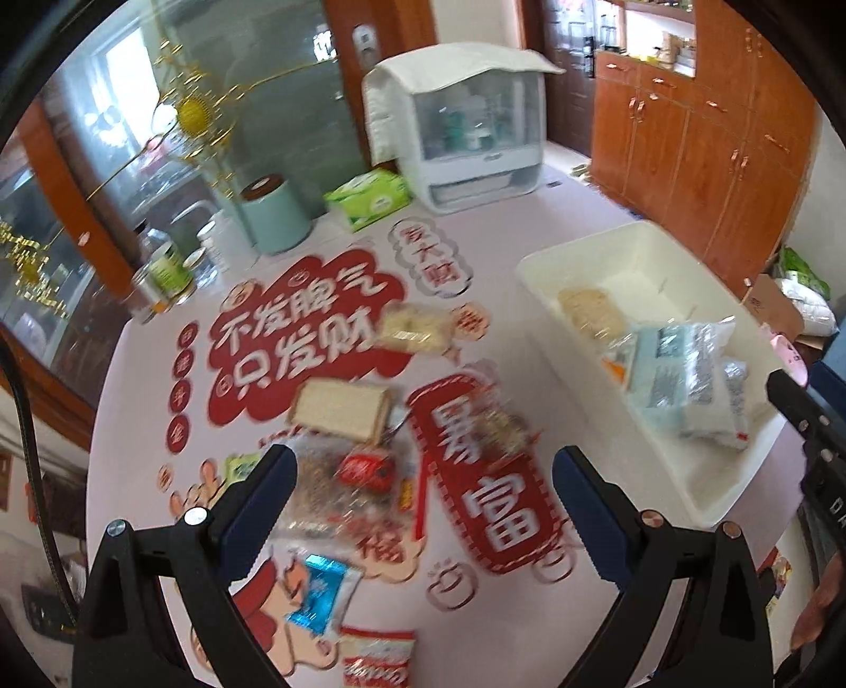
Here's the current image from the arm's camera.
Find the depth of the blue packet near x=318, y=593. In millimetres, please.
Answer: approximately 212 millimetres
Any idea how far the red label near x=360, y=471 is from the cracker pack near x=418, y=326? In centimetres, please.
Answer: approximately 16.8 centimetres
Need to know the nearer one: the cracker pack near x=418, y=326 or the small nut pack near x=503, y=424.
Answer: the small nut pack
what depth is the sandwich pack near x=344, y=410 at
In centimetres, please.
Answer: approximately 30.5 centimetres
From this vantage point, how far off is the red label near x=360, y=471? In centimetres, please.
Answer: approximately 24.8 centimetres
